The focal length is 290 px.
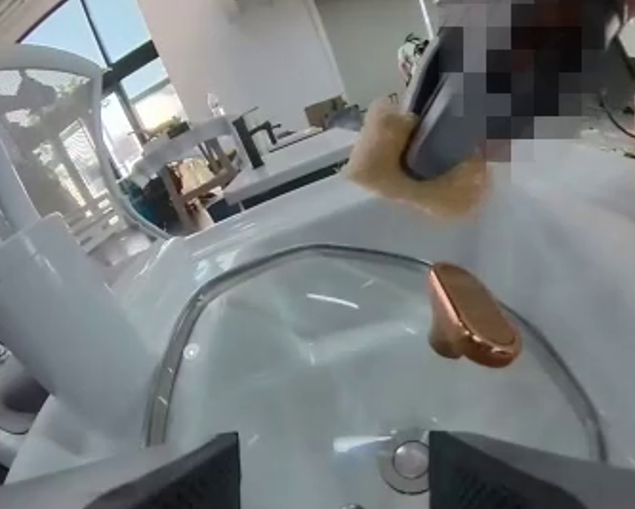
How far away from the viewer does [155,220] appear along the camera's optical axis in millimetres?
3534

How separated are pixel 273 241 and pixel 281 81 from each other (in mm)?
4654

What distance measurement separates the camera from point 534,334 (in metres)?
0.232

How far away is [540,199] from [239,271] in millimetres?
276

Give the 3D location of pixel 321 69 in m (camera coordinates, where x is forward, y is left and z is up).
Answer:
(4.112, -0.032, 2.902)

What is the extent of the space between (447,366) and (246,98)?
15.655 feet

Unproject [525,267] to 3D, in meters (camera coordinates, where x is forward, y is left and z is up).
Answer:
(0.244, -0.207, -0.009)

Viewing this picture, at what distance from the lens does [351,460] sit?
21.6 centimetres

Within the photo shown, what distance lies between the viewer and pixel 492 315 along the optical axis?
4.37 inches

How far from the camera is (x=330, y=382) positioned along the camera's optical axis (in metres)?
0.286

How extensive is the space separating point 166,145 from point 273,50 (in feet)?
11.138

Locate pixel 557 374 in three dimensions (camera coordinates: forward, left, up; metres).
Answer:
(0.200, -0.225, -0.108)

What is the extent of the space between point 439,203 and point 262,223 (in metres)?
0.217

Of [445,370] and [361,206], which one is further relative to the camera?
[361,206]

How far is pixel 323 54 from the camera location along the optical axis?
400.1 centimetres

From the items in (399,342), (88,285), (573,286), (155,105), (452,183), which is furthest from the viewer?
(155,105)

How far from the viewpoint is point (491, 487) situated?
0.044 m

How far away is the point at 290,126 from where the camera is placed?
14.672 ft

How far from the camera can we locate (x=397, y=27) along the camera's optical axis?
3.973 metres

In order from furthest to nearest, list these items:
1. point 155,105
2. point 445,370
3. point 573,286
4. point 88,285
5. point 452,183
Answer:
point 155,105 → point 445,370 → point 573,286 → point 452,183 → point 88,285

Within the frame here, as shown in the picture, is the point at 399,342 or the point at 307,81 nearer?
the point at 399,342

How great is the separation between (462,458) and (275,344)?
0.723ft
